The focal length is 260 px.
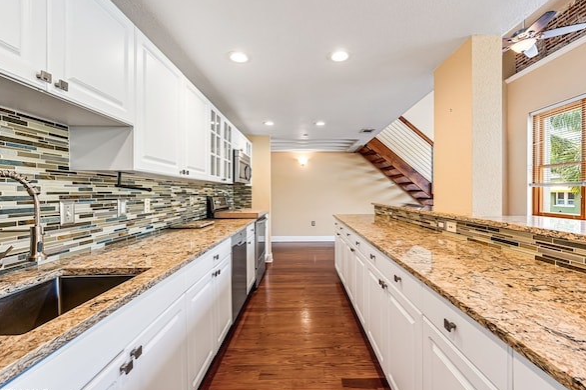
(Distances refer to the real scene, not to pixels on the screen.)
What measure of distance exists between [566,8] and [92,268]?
614 cm

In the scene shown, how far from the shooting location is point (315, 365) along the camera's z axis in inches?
72.8

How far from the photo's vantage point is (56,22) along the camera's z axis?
0.99m

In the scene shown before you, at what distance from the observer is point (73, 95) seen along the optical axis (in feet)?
3.47

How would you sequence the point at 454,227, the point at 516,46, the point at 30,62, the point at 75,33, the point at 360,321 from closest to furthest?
1. the point at 30,62
2. the point at 75,33
3. the point at 454,227
4. the point at 360,321
5. the point at 516,46

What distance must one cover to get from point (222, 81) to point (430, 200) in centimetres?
528

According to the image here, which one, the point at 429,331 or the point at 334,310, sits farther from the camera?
the point at 334,310

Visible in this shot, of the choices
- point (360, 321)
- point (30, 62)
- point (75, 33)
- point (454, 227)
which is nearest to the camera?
point (30, 62)

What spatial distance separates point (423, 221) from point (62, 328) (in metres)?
2.36

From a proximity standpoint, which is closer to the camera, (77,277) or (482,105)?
(77,277)

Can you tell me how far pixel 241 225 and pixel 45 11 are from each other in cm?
200

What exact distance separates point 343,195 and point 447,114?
4.49m

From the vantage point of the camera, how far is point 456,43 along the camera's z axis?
6.27 ft

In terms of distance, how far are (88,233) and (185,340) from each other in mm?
810

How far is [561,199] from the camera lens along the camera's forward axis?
12.7 feet

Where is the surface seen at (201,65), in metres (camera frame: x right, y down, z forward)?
(-0.78, -1.10, 2.25)

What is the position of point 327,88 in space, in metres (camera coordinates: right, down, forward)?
(0.37, -1.11, 2.72)

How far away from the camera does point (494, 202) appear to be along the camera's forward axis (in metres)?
1.92

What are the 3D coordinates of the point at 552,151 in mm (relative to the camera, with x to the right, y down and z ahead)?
(4053, -677, 3973)

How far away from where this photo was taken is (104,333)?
31.5 inches

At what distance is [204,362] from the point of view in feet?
5.27

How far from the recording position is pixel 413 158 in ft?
18.0

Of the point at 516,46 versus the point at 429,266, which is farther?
the point at 516,46
